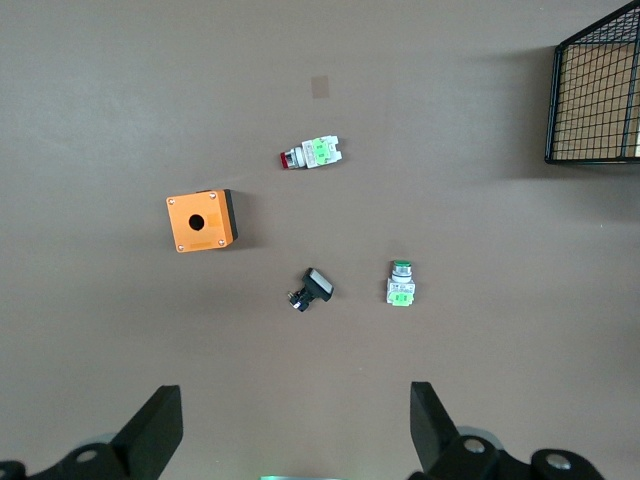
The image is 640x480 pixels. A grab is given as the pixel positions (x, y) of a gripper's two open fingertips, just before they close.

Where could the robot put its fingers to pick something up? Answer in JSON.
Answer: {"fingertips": [[297, 276], [332, 298]]}

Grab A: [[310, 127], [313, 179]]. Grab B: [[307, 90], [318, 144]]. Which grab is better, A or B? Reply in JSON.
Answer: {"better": "A", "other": "finger_hits_object"}

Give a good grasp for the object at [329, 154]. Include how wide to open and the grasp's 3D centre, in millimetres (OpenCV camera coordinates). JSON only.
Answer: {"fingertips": [[305, 134], [315, 174]], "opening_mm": 57, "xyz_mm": [-18, -128, 553]}

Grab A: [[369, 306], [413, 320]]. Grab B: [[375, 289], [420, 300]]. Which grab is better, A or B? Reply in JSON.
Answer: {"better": "B", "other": "misses"}

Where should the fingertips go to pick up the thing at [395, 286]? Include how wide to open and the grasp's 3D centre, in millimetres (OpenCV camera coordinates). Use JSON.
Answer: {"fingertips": [[381, 279], [419, 284]], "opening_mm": 58, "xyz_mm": [117, 56, 586]}

